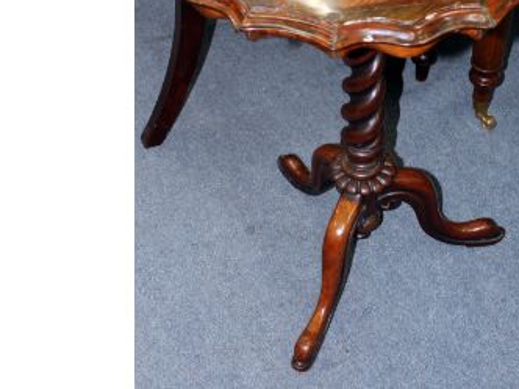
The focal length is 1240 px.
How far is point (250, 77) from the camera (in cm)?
254.3
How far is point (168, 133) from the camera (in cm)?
240.9
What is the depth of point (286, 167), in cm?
228.9
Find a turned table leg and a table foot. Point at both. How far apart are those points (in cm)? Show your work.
Turned table leg: pixel (366, 192), depth ≈ 204.7 cm
Table foot: pixel (330, 278), depth ≈ 206.2 cm
Difference in the image plane ≈ 15.6 cm
Depth difference = 206.2 - 204.7 = 1.5 cm
Straight-line distance = sqrt(difference in the image plane^2 + depth difference^2) = sqrt(15.6^2 + 1.5^2) = 15.7 cm
